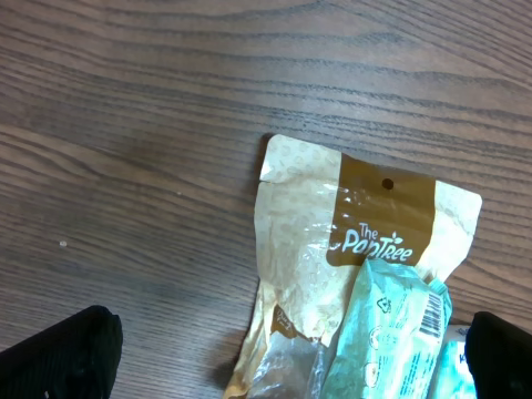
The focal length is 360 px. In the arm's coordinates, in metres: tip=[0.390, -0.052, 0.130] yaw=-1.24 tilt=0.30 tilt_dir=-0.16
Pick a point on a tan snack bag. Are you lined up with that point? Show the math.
Tan snack bag: pixel (347, 210)
Where the gripper would land: (260, 225)
Offset right in the picture ≈ 0.048 m
Offset up in the picture ≈ 0.009 m
Picture right, in the arm's axes = (cos(yaw), sin(yaw)) = (cos(-1.24), sin(-1.24)) = (0.325, -0.946)
Picture up, in the arm's axes = (-sin(yaw), cos(yaw)) = (0.946, 0.325)
Move = offset right · picture right + offset up · picture up = 0.048 · (0.325, -0.946) + 0.009 · (0.946, 0.325) = (0.024, -0.042) m
Goal = tip + move = (0.390, -0.052) + (0.024, -0.042) = (0.414, -0.094) m
Distance to move = √(0.024² + (-0.042)²) = 0.048 m
Lined up (within 0.02 m)? 0.048 ≥ 0.02, so no
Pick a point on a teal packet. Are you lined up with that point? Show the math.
Teal packet: pixel (394, 326)
Where the gripper would land: (260, 225)
Offset right in the picture ≈ 0.072 m
Offset up in the picture ≈ -0.054 m
Picture right, in the arm's axes = (cos(yaw), sin(yaw)) = (cos(-1.24), sin(-1.24)) = (0.325, -0.946)
Picture up, in the arm's axes = (-sin(yaw), cos(yaw)) = (0.946, 0.325)
Move = offset right · picture right + offset up · picture up = 0.072 · (0.325, -0.946) + (-0.054) · (0.946, 0.325) = (-0.028, -0.086) m
Goal = tip + move = (0.390, -0.052) + (-0.028, -0.086) = (0.362, -0.138) m
Distance to move = √((-0.028)² + (-0.086)²) = 0.090 m
Lined up (within 0.02 m)? 0.090 ≥ 0.02, so no
